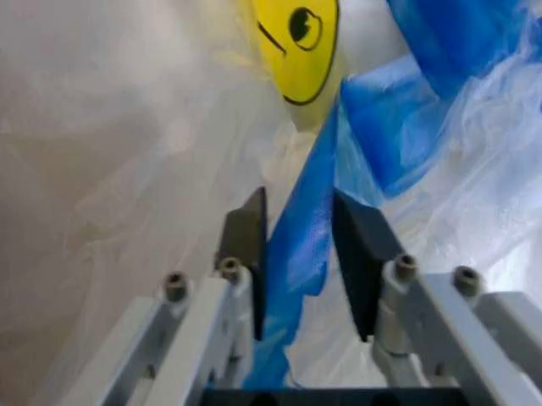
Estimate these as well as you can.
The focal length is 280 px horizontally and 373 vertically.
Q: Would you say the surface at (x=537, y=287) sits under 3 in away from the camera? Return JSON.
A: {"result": false}
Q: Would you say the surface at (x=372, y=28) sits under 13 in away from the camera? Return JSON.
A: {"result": true}
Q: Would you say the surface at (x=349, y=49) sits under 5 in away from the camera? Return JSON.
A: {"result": false}
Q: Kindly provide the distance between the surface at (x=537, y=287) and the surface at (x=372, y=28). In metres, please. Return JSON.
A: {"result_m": 0.199}
